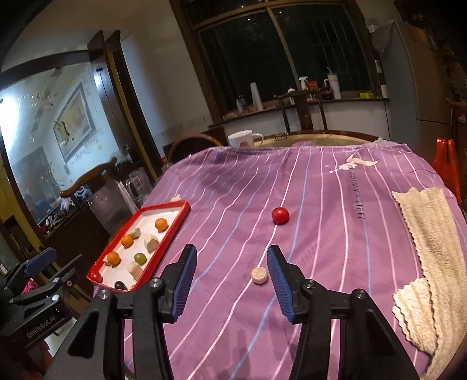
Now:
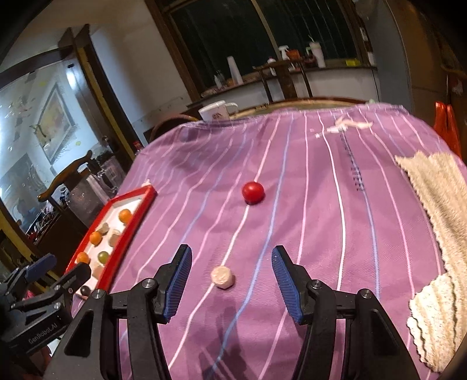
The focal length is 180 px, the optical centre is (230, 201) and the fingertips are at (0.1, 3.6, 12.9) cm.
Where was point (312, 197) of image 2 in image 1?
[325, 222]
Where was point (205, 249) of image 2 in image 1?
[243, 255]
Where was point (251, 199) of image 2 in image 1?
[279, 221]
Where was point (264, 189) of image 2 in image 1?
[288, 214]
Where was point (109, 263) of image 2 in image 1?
[148, 265]
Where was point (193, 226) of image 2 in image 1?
[230, 238]
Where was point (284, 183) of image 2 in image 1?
[304, 210]
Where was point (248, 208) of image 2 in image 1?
[276, 227]
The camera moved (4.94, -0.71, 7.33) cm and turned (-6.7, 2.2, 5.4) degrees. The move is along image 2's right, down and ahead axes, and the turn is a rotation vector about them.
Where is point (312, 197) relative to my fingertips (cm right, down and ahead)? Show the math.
In image 1: (325, 222)
Lens distortion: too large to triangulate
Estimated depth ≈ 22.6 cm
Right of the camera ≈ 11.1 cm
Down from the camera ≈ -0.5 cm
From the fingertips = (right, down, depth) − fingertips = (11.1, -0.5, 22.6) − (0.1, 3.6, 12.9) = (11.0, -4.1, 9.7) cm
Between the fingers? no
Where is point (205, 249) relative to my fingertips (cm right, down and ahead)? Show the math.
In image 1: (243, 255)
Lens distortion: small
Without the rotation = (243, 255) rotated by (6.7, -2.2, -5.4) degrees = (240, 232)
Shift in x = 240 − 205 = 35 px
Pixels from centre = 240 − 230 = 10 px
Depth = (focal length × move right − pixels from centre × move ahead) / shift = (180 × 4.94 − 10 × 7.33) / 35 = (889.2 − 73.3) / 35 = 815.9 / 35 = 23.3 cm
Right of the camera ≈ -3.4 cm
Down from the camera ≈ 6.4 cm
From the fingertips = (right, down, depth) − fingertips = (-3.4, 6.4, 23.3) − (0.1, 3.6, 12.9) = (-3.5, 2.8, 10.4) cm
Between the fingers? no
